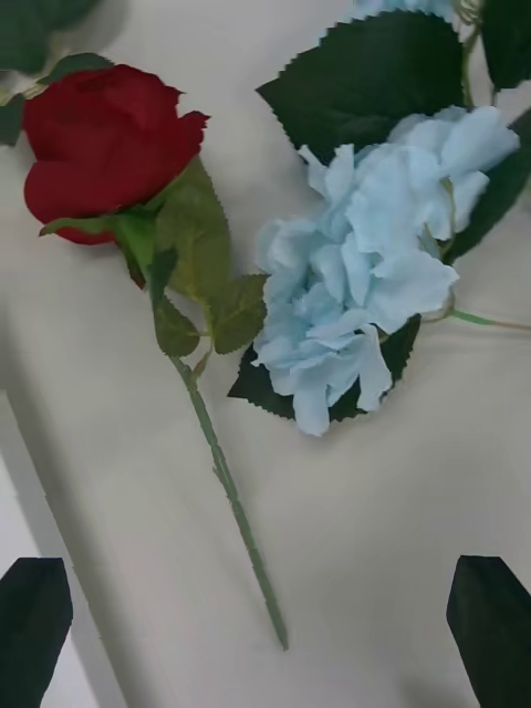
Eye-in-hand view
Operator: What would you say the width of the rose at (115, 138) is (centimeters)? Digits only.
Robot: 7.7
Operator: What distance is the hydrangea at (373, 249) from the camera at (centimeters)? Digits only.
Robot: 18.2
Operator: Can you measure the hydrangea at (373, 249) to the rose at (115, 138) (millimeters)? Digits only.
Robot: 120
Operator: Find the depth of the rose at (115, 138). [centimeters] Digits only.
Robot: 18.5
